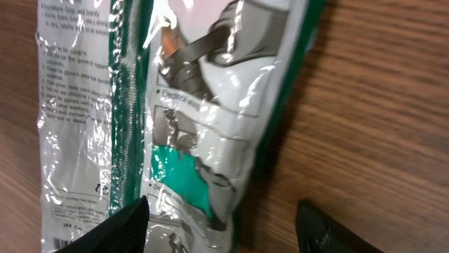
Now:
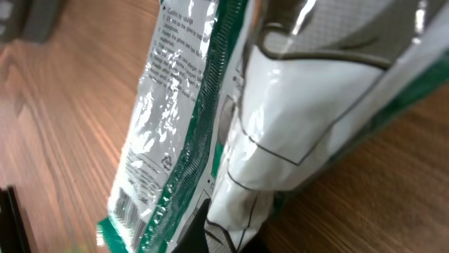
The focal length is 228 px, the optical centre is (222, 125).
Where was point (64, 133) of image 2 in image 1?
out of view
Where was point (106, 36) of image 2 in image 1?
out of view
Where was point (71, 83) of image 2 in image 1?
out of view
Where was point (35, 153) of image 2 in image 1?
out of view
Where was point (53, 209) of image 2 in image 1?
out of view
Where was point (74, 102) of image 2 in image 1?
out of view
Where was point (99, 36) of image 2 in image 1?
out of view
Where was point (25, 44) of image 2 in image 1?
out of view
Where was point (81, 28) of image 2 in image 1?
out of view
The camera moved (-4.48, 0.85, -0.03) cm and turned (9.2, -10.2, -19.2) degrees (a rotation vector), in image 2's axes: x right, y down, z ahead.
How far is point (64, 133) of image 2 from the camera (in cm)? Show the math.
Same point in image 1: out of view, so can't triangulate
Depth by eye ≈ 26.4 cm
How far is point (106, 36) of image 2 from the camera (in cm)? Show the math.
Same point in image 1: out of view, so can't triangulate
Depth by eye ≈ 23.0 cm
